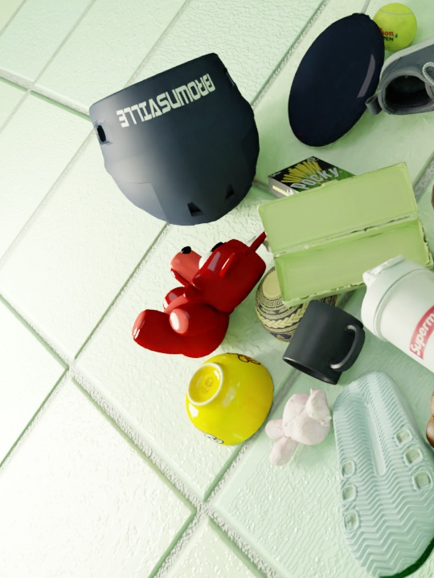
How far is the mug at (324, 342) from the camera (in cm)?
85.7
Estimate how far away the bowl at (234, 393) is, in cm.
93.1
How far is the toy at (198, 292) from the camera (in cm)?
97.5
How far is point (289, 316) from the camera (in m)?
0.914
